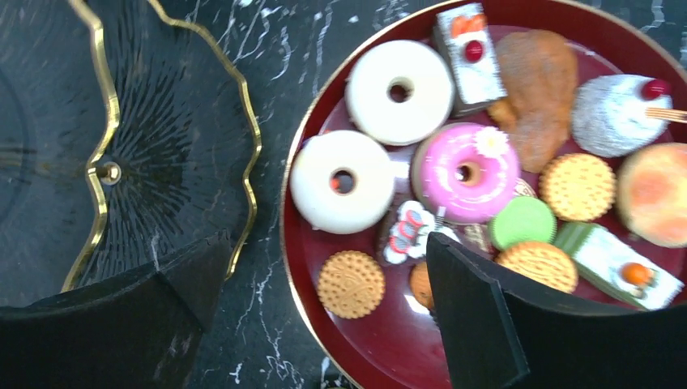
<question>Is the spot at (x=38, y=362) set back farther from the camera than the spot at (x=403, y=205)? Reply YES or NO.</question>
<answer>NO.</answer>
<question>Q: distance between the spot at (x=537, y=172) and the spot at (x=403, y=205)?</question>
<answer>~11 centimeters.</answer>
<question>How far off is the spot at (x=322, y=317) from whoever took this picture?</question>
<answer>~25 centimeters.</answer>
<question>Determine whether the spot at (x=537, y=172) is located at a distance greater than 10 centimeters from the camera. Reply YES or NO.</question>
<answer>YES.</answer>
